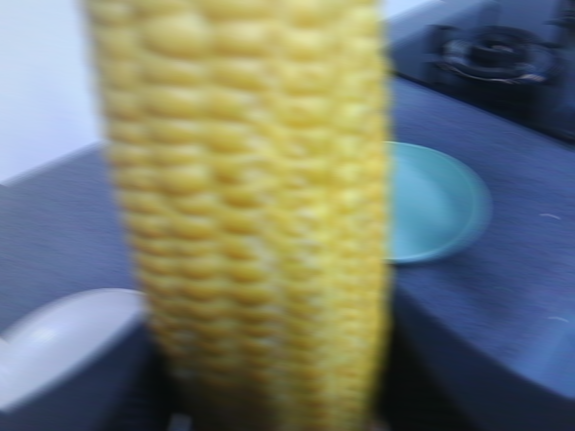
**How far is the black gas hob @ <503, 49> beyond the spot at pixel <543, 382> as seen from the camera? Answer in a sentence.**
The range offset of the black gas hob @ <503, 49> beyond the spot at pixel <543, 382> is 25.7 cm.

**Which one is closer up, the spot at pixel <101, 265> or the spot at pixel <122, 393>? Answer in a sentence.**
From the camera's viewpoint, the closer of the spot at pixel <101, 265> and the spot at pixel <122, 393> is the spot at pixel <122, 393>.

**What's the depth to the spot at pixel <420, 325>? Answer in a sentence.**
Along the camera's viewing axis, the spot at pixel <420, 325> is 9.0 cm out.

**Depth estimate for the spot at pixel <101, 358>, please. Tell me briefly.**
The spot at pixel <101, 358> sits 8.3 cm from the camera.

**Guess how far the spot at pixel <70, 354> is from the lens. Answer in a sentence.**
The range from the camera to the spot at pixel <70, 354> is 39.9 cm.

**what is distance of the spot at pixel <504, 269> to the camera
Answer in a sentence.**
As far as I can tell, the spot at pixel <504, 269> is 44.0 cm from the camera.

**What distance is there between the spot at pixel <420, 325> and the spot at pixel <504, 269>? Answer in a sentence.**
Measured in 3D, the distance from the spot at pixel <420, 325> to the spot at pixel <504, 269> is 40.5 cm.

